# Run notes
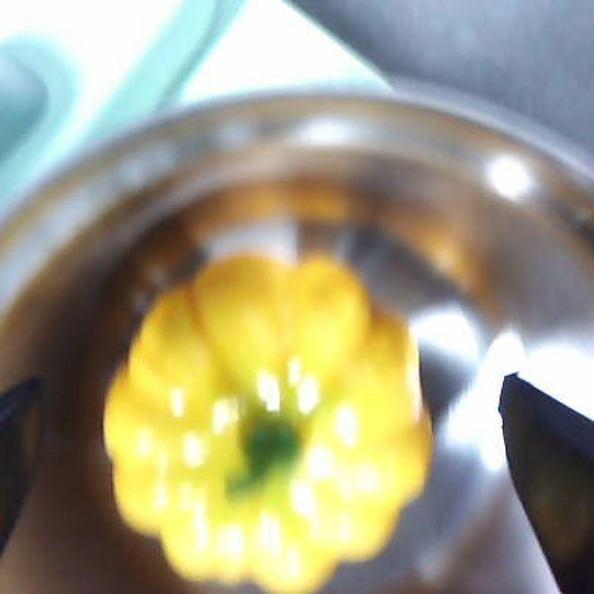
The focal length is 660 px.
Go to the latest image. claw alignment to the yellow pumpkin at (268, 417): Left 1 millimetre / down 16 millimetres
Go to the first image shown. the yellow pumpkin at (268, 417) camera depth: 143 millimetres
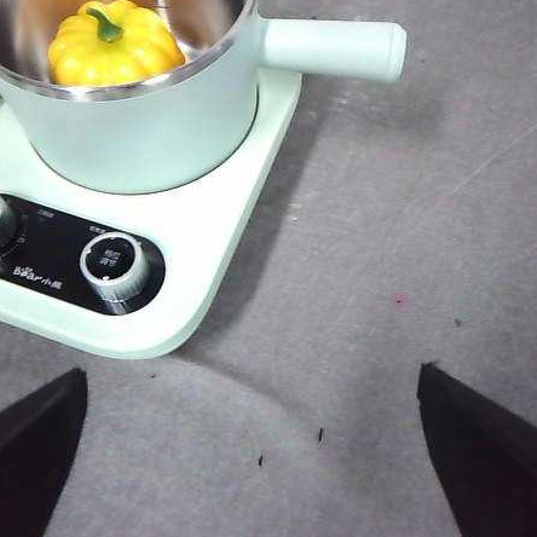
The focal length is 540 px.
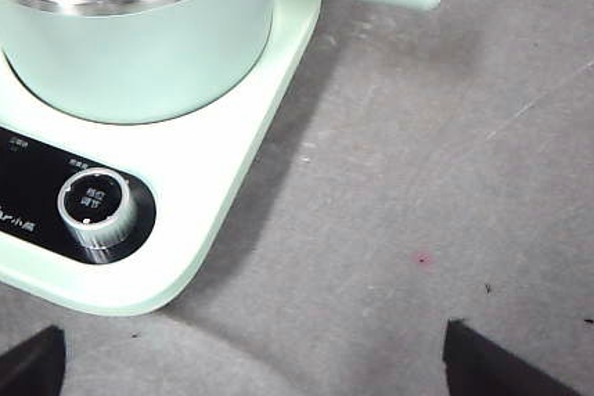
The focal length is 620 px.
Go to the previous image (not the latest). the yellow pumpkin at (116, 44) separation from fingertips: 262 millimetres
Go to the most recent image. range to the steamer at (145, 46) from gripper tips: 188 millimetres
